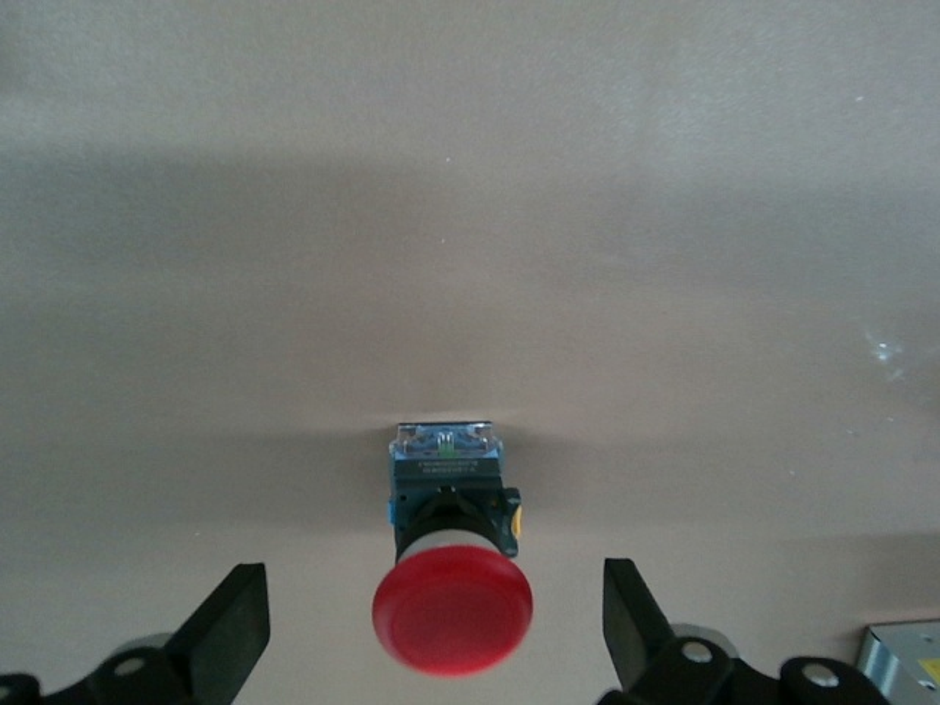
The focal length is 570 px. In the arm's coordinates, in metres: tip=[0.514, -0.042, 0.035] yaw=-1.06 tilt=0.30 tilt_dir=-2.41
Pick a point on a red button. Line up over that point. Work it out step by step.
Red button: at (451, 617)
Spot straight below the gripper: (438, 574)
Gap right in the image ≈ 0.003 m
Gap up in the image ≈ 0.014 m (as if seen from straight overhead; perspective puts the point's pixel below the landing spot)
Image right, in the arm's axes = (cos(yaw), sin(yaw)) = (cos(-1.06), sin(-1.06)) = (0.489, -0.872)
Image up, in the arm's axes = (-sin(yaw), cos(yaw)) = (0.872, 0.489)
Move = gap right × image right + gap up × image up = 0.003 × (0.489, -0.872) + 0.014 × (0.872, 0.489) = (0.014, 0.004) m
New position = tip + move = (0.514, -0.042) + (0.014, 0.004) = (0.528, -0.038) m
Length of the move = √(0.014² + 0.004²) = 0.015 m
Already lined up (within 0.02 m)? 0.015 < 0.02, so yes
